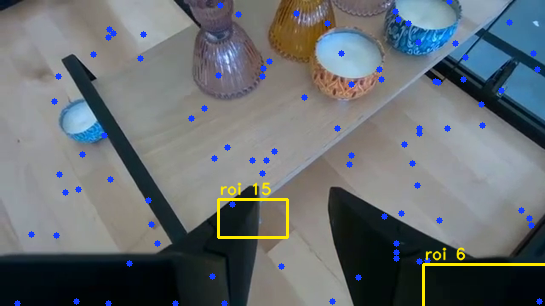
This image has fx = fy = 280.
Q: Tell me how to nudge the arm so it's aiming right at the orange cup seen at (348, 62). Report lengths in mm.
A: 52 to the right; 46 up
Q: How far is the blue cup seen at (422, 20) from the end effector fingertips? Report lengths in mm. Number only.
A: 226
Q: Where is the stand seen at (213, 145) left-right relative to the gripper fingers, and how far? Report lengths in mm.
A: 61 to the left
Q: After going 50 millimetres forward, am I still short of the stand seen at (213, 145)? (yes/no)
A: yes
